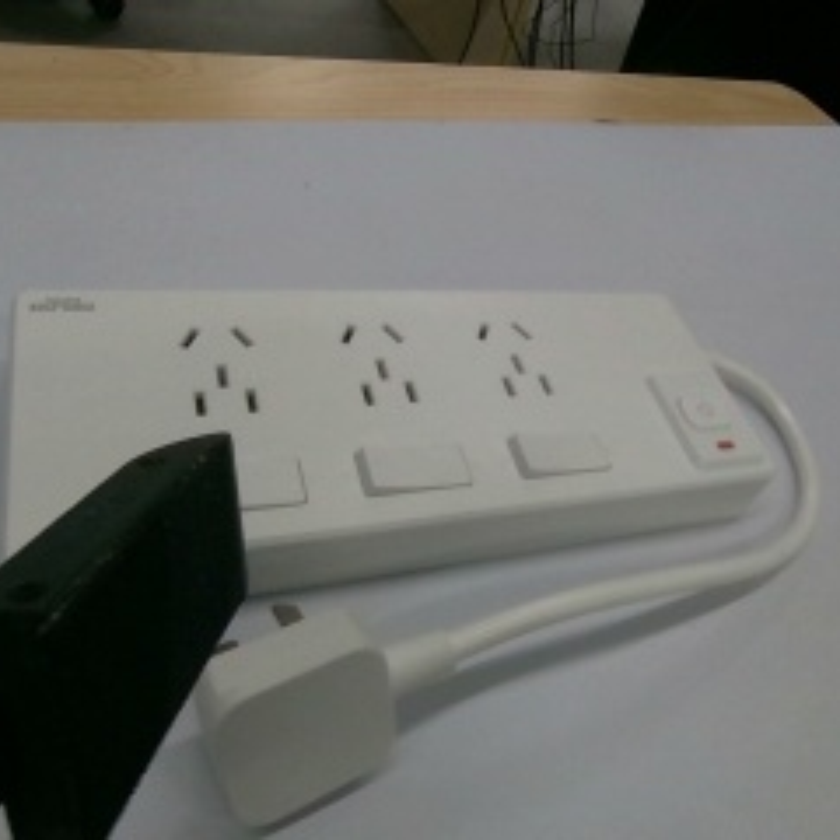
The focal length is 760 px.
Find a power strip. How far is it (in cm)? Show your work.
Pixel: (463, 428)
Opposite edges: (12, 439), (761, 445)
Span in pixels = sqrt((761 - 12)**2 + (445 - 439)**2) = 749 px
Actual span ~ 21.0 cm
Distance = focal length * actual span / span in pixels = 760 * 21.0 / 749 = 21.3 cm
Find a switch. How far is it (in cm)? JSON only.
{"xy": [397, 467], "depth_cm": 19.6}
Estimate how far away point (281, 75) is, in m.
0.399
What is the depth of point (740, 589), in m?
0.239
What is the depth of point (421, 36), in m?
1.909
